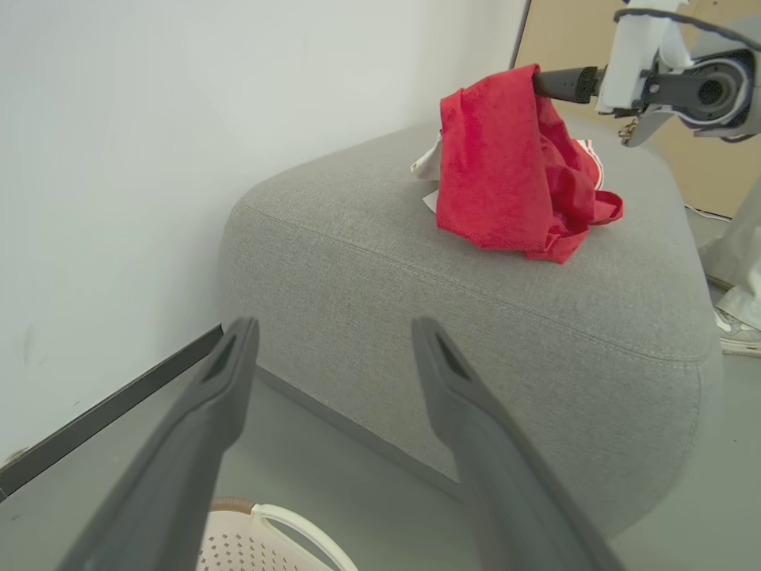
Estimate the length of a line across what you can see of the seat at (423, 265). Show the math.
Actual size ≈ 49.8 cm
Opposite edges: (242, 198), (719, 377)
Apparent size = √((719 − 242)² + (377 − 198)²) = 509 px
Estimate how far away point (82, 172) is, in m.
0.413
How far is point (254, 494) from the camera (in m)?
0.489
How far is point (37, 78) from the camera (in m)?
0.346
